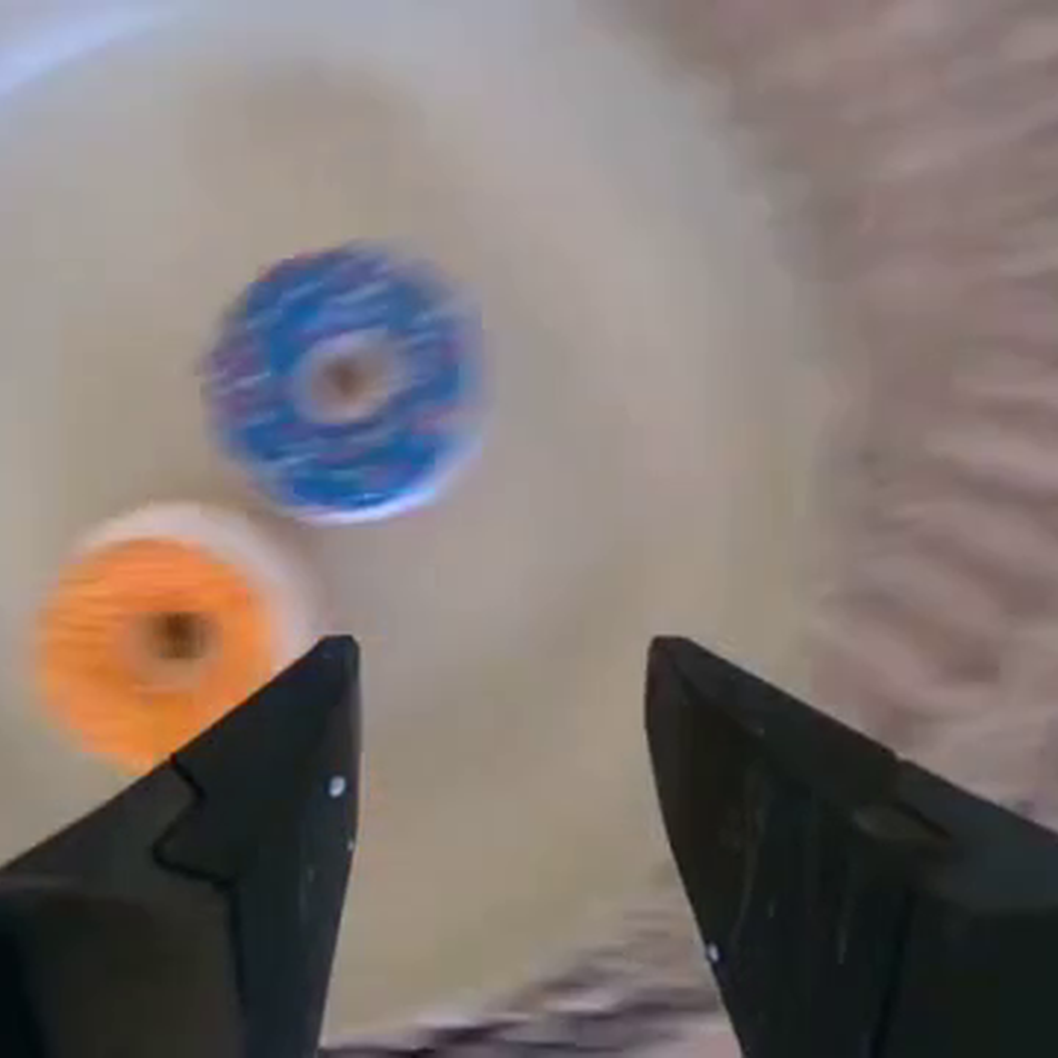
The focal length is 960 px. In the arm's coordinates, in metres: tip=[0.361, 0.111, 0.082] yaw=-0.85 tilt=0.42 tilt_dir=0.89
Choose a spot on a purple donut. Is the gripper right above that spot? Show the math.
Purple donut: at (345, 383)
Spot straight below the gripper: (521, 642)
Offset right in the picture ≈ -0.031 m
Offset up in the picture ≈ 0.048 m
Picture right, in the arm's axes = (cos(yaw), sin(yaw)) = (cos(-0.85), sin(-0.85)) = (0.660, -0.751)
Picture up, in the arm's axes = (-sin(yaw), cos(yaw)) = (0.751, 0.660)
Move = offset right × picture right + offset up × picture up = -0.031 × (0.660, -0.751) + 0.048 × (0.751, 0.660) = (0.016, 0.055) m
Target = tip + move = (0.361, 0.111) + (0.016, 0.055) = (0.377, 0.166) m
Distance to move = √(0.016² + 0.055²) = 0.057 m
Lined up (within 0.02 m)? 0.057 ≥ 0.02, so no
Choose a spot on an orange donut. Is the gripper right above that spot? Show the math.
Orange donut: at (171, 639)
Spot straight below the gripper: (521, 642)
Offset right in the picture ≈ -0.064 m
Offset up in the picture ≈ 0.002 m
Picture right, in the arm's axes = (cos(yaw), sin(yaw)) = (cos(-0.85), sin(-0.85)) = (0.660, -0.751)
Picture up, in the arm's axes = (-sin(yaw), cos(yaw)) = (0.751, 0.660)
Move = offset right × picture right + offset up × picture up = -0.064 × (0.660, -0.751) + 0.002 × (0.751, 0.660) = (-0.041, 0.049) m
Target = tip + move = (0.361, 0.111) + (-0.041, 0.049) = (0.320, 0.160) m
Distance to move = √((-0.041)² + 0.049²) = 0.064 m
Lined up (within 0.02 m)? 0.064 ≥ 0.02, so no
